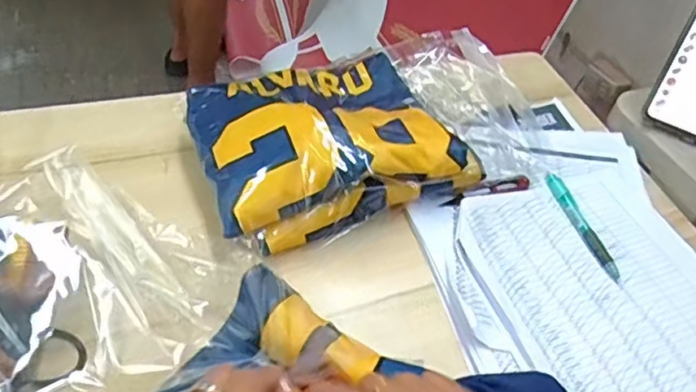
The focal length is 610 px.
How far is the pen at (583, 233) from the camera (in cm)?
61.3
